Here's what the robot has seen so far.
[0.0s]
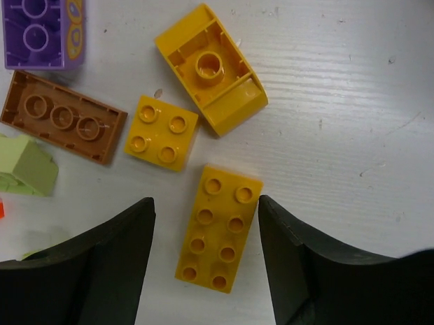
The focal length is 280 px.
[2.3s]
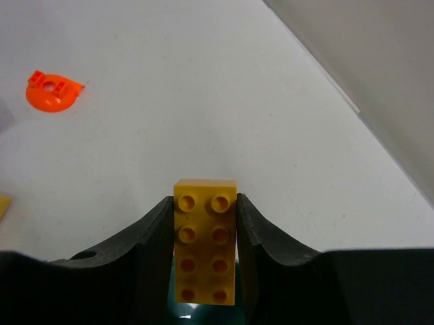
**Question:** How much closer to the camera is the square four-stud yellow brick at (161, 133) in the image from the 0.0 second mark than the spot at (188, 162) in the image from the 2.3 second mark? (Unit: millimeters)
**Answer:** 165

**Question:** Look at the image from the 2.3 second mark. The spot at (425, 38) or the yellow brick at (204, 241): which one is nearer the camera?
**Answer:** yellow brick at (204, 241)

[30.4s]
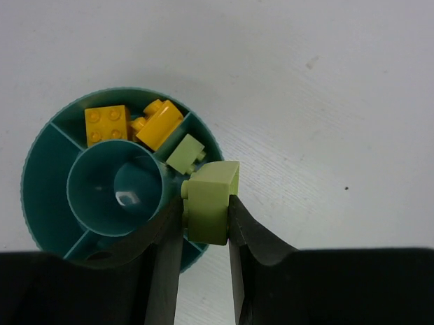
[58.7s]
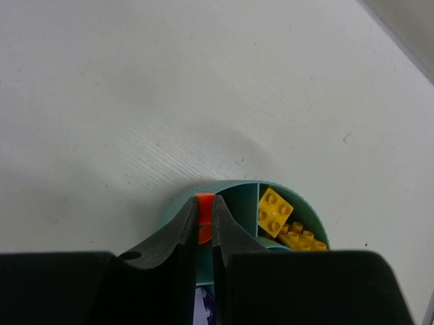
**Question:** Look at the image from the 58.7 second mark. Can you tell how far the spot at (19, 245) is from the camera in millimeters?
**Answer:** 234

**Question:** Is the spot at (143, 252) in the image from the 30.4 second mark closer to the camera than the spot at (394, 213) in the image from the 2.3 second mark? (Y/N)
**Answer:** Y

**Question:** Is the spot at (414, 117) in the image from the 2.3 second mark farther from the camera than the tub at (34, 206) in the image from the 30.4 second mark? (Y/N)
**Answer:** Y

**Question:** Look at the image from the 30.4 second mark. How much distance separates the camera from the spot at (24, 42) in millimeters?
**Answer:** 300

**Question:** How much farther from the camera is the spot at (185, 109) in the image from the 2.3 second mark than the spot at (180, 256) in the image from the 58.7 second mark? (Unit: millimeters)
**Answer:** 260

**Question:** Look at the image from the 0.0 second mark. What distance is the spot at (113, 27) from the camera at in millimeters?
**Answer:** 156

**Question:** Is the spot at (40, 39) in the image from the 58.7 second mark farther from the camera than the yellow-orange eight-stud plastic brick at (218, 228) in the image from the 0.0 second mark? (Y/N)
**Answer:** Y

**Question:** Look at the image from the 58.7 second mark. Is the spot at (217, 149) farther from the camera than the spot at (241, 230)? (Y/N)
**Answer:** Y

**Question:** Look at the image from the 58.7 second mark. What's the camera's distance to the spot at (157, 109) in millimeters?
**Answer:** 282

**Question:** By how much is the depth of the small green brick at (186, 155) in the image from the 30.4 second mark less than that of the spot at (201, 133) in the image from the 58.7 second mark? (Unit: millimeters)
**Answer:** 55

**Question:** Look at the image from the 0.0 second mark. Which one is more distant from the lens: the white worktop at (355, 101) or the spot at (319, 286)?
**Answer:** white worktop at (355, 101)

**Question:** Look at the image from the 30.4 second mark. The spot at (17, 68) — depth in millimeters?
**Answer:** 298

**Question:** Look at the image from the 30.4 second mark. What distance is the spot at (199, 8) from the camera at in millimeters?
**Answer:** 316

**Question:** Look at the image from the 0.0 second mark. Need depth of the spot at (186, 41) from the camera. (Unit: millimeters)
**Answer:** 133

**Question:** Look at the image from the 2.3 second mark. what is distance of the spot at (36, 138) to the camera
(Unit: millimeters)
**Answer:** 266

